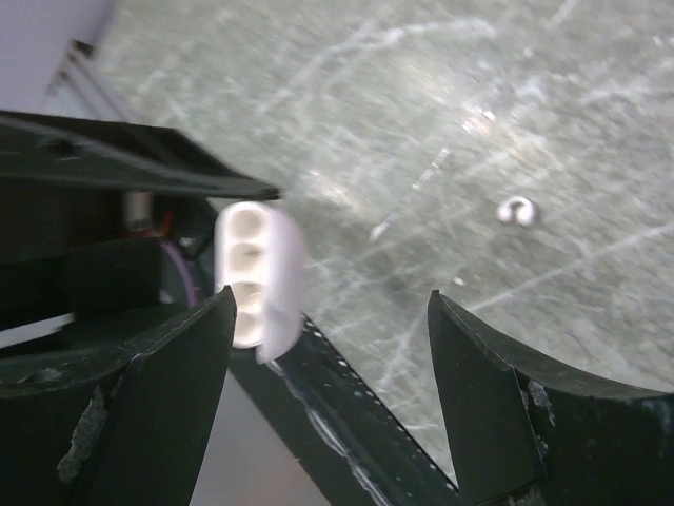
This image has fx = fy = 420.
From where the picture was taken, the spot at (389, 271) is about 387 mm away.
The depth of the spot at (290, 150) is 437 mm.
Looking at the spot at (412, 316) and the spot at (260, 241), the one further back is the spot at (412, 316).
